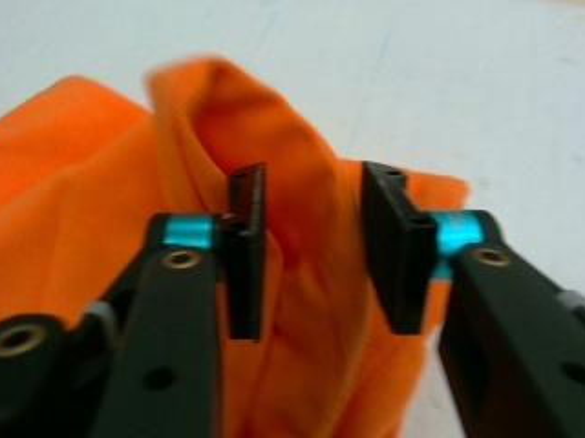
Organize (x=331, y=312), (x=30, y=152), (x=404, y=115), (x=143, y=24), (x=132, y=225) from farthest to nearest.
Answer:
(x=143, y=24), (x=404, y=115), (x=30, y=152), (x=132, y=225), (x=331, y=312)

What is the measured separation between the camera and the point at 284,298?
0.121 metres

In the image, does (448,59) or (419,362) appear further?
(448,59)

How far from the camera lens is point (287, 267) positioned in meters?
0.124

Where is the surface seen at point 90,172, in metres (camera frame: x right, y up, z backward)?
(-0.077, 0.018, -0.149)

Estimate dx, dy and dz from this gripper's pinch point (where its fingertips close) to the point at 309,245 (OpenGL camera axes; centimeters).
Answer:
(0.0, -0.2, -0.9)

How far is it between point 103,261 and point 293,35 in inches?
6.79

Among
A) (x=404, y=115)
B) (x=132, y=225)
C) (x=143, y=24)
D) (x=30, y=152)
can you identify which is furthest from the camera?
(x=143, y=24)

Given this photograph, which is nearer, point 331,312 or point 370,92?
point 331,312

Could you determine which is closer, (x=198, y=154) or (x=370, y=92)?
(x=198, y=154)

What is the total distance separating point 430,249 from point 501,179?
12.0cm

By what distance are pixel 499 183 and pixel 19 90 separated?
26.8 cm

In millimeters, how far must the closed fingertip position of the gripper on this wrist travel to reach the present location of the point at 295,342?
30

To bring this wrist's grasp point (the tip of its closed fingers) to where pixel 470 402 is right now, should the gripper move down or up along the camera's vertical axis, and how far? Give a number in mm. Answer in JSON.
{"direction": "down", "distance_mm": 25}

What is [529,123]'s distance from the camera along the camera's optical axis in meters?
0.193

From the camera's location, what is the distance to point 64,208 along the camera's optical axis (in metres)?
0.143

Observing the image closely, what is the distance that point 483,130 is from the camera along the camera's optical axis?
192 mm

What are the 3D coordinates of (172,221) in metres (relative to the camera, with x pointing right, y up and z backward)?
(-0.026, -0.001, -0.086)

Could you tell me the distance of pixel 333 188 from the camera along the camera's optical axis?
11.9cm

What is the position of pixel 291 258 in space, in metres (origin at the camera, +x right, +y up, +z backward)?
(0.000, -0.012, -0.125)

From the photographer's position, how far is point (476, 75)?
209 mm

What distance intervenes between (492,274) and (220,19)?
0.238 metres

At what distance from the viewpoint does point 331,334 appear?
11.1cm

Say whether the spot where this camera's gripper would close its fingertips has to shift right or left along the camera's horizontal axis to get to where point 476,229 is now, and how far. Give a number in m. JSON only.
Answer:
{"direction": "right", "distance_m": 0.033}

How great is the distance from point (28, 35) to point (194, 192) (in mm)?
220

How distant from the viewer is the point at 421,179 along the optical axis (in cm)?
16.6

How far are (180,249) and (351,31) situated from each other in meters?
0.202
